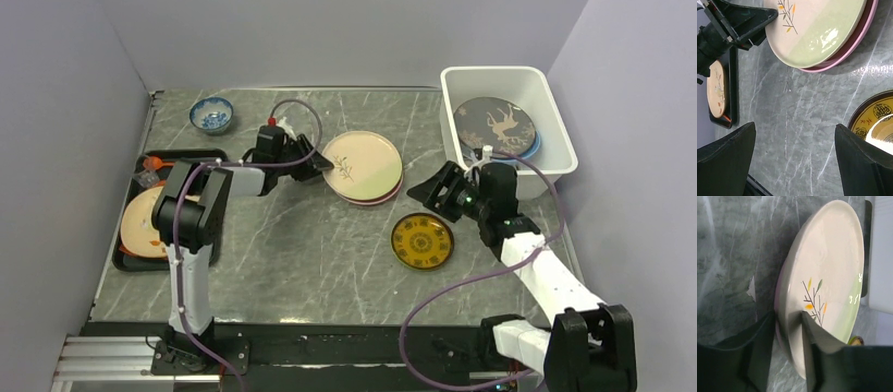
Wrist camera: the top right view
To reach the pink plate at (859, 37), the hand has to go right.
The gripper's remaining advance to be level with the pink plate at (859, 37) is 0.127 m.
